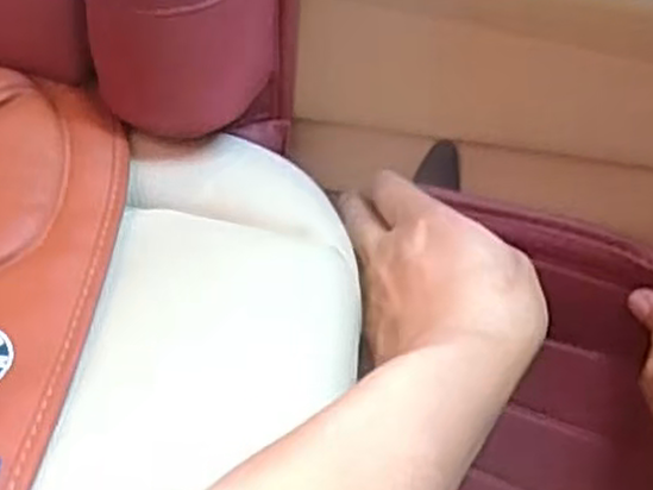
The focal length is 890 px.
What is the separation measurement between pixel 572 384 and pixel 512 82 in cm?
18.6

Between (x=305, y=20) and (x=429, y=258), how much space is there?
17.1 centimetres

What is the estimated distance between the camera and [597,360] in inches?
21.27

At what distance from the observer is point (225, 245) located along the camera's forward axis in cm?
42.9

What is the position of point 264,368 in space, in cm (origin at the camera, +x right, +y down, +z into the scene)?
(-2.8, 5.6, 39.8)

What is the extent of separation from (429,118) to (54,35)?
0.20 meters

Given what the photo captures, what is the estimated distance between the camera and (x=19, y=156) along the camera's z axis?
43.3cm

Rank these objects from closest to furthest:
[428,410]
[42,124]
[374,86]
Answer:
[428,410], [42,124], [374,86]

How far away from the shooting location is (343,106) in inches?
19.72

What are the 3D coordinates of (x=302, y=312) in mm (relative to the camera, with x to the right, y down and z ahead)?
(-12, 32, 420)

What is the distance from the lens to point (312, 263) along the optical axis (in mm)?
430

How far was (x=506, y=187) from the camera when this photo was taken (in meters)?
0.49

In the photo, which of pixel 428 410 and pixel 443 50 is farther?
pixel 443 50

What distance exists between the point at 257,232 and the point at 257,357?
0.217 feet

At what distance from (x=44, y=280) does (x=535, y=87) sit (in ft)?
0.86

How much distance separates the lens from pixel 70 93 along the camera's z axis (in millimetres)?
466

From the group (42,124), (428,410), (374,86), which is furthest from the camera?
(374,86)

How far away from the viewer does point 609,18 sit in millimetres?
450

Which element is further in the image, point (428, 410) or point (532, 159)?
point (532, 159)

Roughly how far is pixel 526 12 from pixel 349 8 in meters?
0.09

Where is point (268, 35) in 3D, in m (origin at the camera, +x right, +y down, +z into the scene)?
(-0.030, -0.105, 0.456)

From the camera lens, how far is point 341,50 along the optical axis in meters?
0.50
